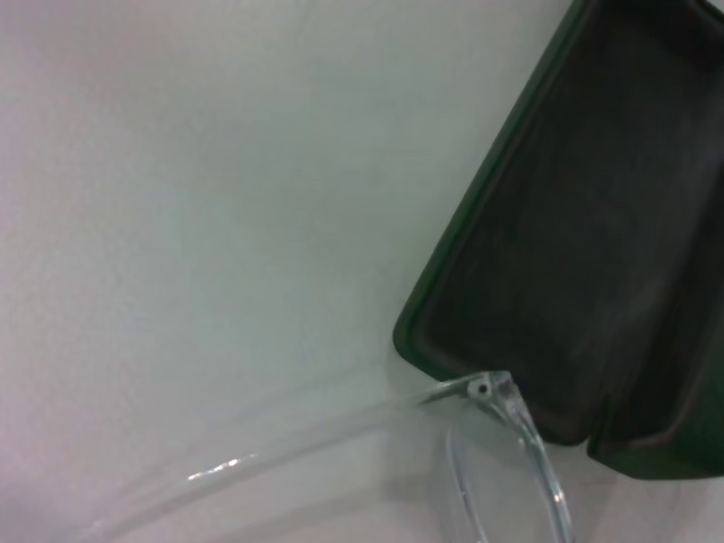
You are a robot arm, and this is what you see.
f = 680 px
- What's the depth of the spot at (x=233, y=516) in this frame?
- 17.7 centimeters.
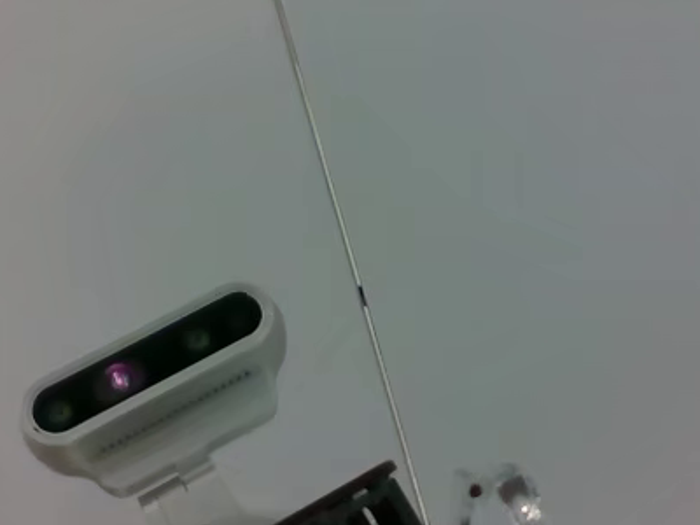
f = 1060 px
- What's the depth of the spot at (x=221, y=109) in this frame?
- 67.6 centimeters.
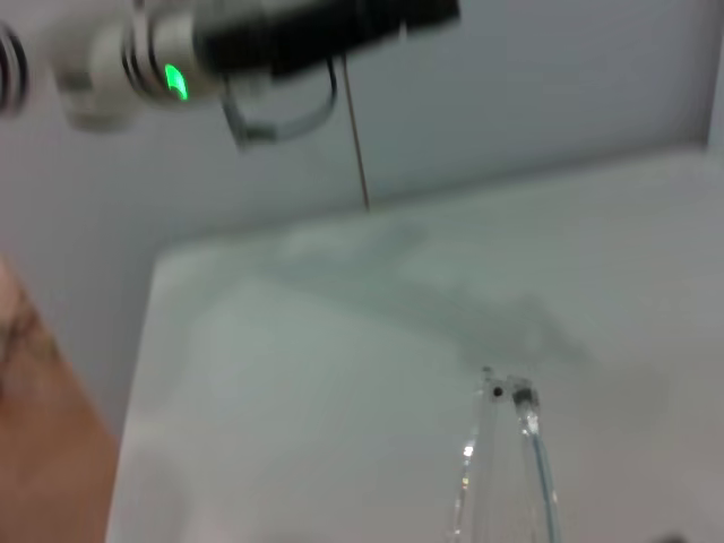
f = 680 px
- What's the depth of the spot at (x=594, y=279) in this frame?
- 55.3 centimeters.
